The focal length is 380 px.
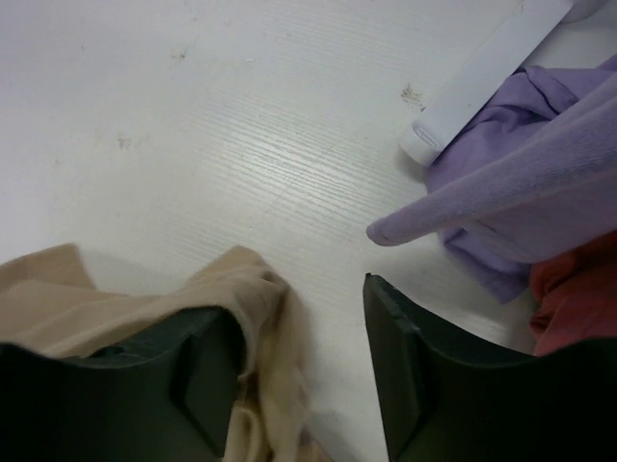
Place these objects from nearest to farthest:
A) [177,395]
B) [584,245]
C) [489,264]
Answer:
[177,395]
[584,245]
[489,264]

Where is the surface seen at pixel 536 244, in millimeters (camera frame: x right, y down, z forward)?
(116, 8, 188)

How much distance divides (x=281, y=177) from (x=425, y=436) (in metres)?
0.24

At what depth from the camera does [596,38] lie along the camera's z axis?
0.927 feet

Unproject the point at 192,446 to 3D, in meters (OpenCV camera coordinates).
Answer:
(-0.024, 0.046, 0.080)

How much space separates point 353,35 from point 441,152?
0.408 feet

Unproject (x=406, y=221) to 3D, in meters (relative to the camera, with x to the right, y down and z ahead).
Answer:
(0.045, -0.003, 0.169)

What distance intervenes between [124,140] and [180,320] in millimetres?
269

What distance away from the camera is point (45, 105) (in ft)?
1.09

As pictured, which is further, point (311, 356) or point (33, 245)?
point (33, 245)

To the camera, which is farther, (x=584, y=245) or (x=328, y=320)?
(x=328, y=320)

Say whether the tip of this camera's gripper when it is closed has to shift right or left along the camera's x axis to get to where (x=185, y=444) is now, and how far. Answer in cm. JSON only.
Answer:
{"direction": "left", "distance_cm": 2.3}

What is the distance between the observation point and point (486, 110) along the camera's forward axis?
10.60 inches

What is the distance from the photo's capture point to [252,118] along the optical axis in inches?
12.07

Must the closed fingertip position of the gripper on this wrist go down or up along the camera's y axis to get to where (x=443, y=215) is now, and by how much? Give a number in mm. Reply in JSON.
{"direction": "up", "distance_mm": 26}

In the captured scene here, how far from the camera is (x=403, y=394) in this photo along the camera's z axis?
0.277 ft

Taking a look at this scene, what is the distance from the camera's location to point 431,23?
30.1 centimetres

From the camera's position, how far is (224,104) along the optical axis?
0.31 metres

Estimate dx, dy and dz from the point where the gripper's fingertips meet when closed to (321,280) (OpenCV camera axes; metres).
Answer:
(0.012, 0.017, 0.132)

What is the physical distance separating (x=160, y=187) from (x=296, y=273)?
0.432 ft

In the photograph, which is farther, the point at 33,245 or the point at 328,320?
the point at 33,245

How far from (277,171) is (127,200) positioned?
12.5 centimetres

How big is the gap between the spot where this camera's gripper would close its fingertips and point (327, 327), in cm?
13.7

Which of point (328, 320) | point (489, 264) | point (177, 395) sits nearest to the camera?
point (177, 395)

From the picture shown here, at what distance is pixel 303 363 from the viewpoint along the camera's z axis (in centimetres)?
27.1

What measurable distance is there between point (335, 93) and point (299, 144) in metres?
0.05

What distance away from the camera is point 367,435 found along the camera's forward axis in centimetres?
26.2
